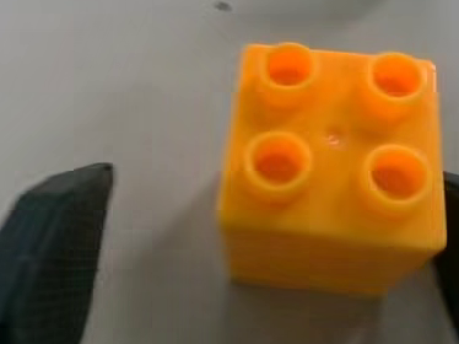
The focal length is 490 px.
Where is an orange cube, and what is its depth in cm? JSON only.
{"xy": [330, 205], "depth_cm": 7.3}
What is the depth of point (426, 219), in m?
0.071
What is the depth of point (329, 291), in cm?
9.4
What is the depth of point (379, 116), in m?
0.077
